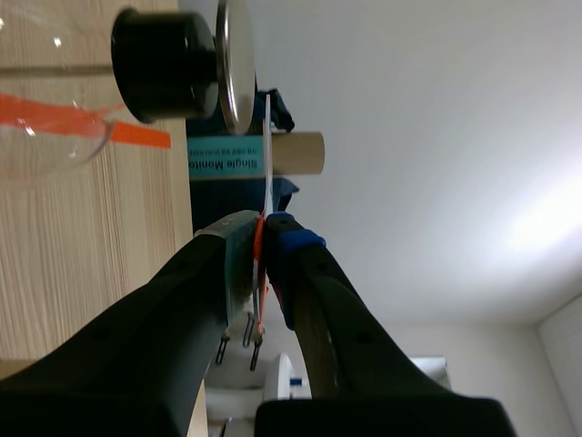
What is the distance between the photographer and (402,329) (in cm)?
242.4

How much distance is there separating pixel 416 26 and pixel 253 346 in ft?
7.185

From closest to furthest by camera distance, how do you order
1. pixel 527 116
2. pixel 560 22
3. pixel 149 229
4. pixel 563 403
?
pixel 149 229, pixel 560 22, pixel 527 116, pixel 563 403

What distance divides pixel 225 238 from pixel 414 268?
5.956 ft

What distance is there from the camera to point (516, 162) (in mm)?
1202

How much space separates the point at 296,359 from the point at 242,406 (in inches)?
18.21

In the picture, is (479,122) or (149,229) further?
(479,122)

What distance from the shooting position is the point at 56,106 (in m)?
0.248

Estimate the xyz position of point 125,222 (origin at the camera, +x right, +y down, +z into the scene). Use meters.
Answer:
(-0.163, 0.006, 0.336)

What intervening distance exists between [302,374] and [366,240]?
128.8 cm

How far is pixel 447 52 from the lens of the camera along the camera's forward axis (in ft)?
3.039

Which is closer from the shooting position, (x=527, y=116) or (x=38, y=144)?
(x=38, y=144)

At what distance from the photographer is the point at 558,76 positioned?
96.3 cm

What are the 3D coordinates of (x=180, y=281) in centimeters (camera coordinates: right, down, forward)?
(-2.6, 1.5, 8.0)

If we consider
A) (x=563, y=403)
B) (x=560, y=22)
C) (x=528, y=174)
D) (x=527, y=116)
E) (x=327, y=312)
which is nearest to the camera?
(x=327, y=312)

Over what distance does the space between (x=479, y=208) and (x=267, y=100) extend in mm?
1132

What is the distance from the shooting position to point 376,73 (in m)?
0.979

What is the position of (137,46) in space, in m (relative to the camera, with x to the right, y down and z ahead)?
(-0.051, -0.054, 0.112)

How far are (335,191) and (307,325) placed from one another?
1.281 metres

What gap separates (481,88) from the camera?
0.999 m

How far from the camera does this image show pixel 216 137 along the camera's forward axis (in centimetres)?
57.3

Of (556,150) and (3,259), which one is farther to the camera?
(556,150)

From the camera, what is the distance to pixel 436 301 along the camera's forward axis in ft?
6.829
